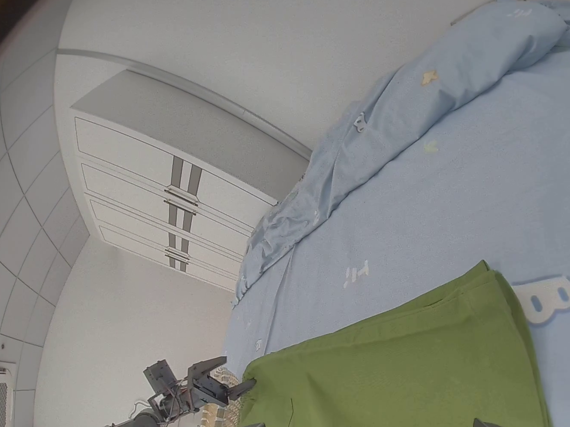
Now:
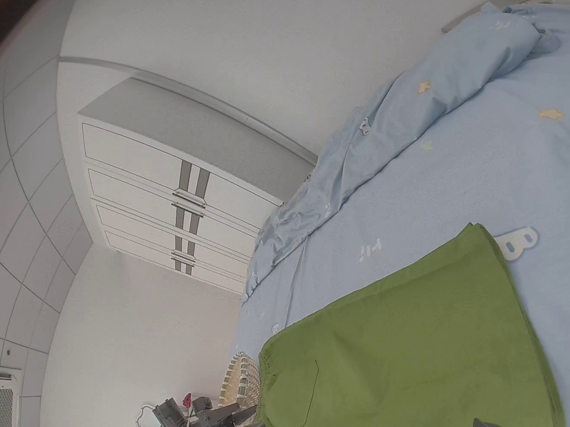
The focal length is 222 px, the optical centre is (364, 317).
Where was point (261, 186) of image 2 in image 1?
[255, 184]
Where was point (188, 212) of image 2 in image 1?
[180, 209]
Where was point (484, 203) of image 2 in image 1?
[503, 231]
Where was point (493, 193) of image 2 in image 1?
[515, 218]
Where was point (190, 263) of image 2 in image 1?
[184, 261]
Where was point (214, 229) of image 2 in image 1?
[207, 227]
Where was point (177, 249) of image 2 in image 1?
[171, 246]
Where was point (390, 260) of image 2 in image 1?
[377, 293]
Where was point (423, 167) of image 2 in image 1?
[424, 174]
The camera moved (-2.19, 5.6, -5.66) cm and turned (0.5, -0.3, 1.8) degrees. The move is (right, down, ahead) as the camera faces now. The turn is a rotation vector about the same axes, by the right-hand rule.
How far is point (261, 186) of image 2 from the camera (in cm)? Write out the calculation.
In image 1: (255, 184)
Lens distortion: too large to triangulate
Estimated depth ≈ 110.5 cm
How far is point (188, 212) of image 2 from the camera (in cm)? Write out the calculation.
In image 1: (180, 209)
Lens distortion: too large to triangulate
Estimated depth ≈ 120.2 cm
